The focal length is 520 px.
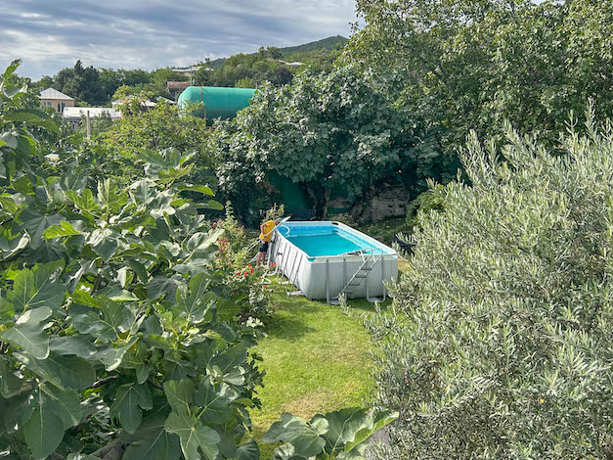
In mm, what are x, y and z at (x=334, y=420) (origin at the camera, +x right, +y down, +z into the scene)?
(99, 651, 1805)

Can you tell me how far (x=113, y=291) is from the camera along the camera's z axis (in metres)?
1.73

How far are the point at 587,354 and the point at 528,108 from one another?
12.7m

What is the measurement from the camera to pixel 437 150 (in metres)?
15.7

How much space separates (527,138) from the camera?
3156 millimetres

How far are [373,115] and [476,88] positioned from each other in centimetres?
309

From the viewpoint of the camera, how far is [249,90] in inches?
1193

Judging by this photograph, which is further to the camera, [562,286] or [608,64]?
[608,64]

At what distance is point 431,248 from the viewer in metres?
3.75

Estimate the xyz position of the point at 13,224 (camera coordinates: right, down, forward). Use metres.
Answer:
(-1.10, -0.02, 2.02)

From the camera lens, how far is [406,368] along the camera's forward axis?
3.24 metres

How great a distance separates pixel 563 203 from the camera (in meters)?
2.75

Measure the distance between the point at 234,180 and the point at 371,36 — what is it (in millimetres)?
6312

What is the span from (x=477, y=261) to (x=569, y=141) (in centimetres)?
99

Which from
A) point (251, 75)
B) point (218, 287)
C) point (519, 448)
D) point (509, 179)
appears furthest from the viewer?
point (251, 75)

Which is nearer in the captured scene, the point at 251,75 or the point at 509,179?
the point at 509,179

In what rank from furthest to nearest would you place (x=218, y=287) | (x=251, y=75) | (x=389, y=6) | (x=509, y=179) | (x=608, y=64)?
(x=251, y=75) > (x=389, y=6) > (x=608, y=64) > (x=218, y=287) > (x=509, y=179)

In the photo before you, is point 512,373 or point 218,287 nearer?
point 512,373

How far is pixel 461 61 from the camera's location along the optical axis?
14.7m

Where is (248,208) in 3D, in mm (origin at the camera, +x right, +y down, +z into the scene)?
(-1744, -647, 15948)

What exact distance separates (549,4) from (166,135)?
11697 millimetres

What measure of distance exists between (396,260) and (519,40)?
7.03 metres

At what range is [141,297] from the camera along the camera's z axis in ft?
6.65
